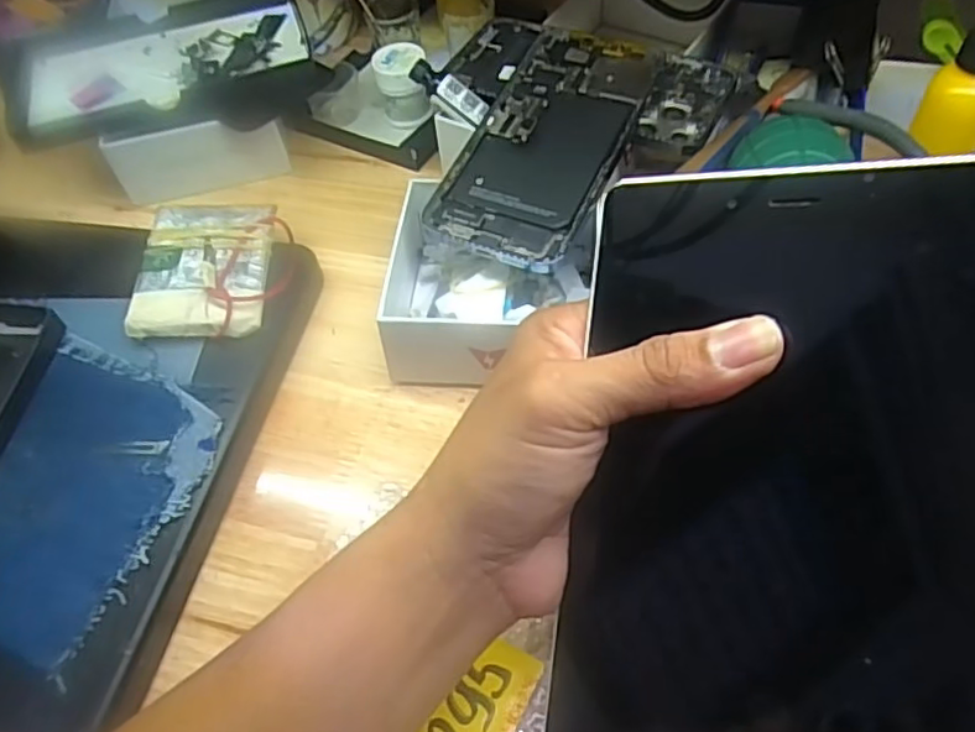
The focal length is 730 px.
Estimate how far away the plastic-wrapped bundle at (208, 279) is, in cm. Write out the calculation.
Edges: (137, 275), (292, 275)
True size ≈ 8.2 cm
Size in pixels = 292 - 137 = 155 px
Depth = focal length · true size / size in pixels = 730 · 8.2 / 155 = 38.6 cm
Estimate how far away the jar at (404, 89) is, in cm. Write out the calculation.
Edges: (396, 42), (404, 127)
True size ≈ 5.5 cm
Size in pixels = √((404 - 396)² + (127 - 42)²) = 85 px
Depth = focal length · true size / size in pixels = 730 · 5.5 / 85 = 47.2 cm
